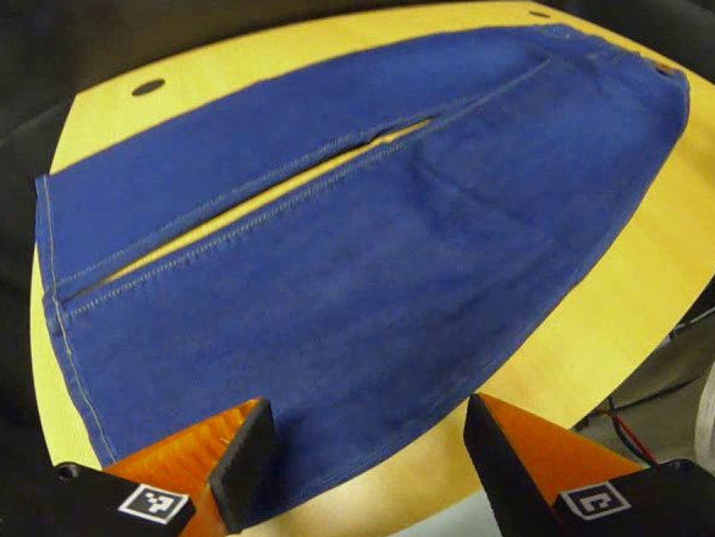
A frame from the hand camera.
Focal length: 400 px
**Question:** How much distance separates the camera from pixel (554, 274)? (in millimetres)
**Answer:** 213 mm

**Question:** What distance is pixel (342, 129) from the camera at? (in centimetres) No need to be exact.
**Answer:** 31 cm

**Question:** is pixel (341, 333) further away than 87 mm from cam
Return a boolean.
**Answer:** True

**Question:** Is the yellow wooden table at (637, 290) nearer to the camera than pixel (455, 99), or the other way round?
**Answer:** The yellow wooden table at (637, 290)

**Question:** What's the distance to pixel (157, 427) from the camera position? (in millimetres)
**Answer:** 168 mm

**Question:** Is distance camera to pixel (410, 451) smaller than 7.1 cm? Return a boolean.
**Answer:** False

